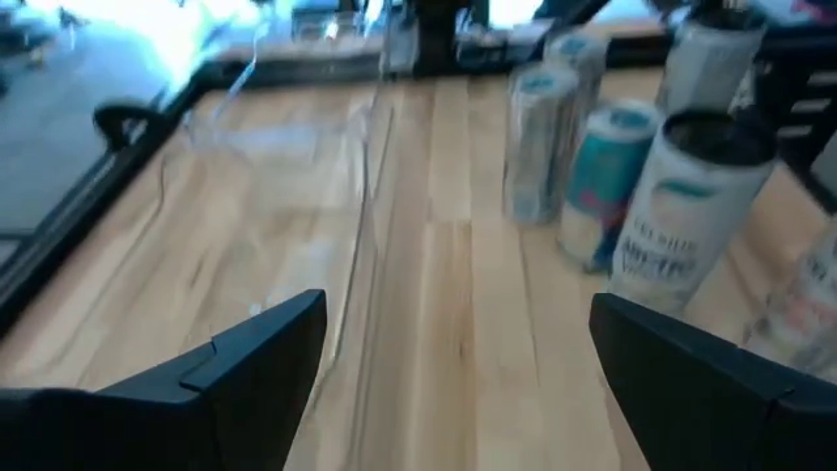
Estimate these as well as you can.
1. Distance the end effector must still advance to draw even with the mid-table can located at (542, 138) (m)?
0.246 meters or so.
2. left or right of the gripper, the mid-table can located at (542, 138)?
Looks like right.
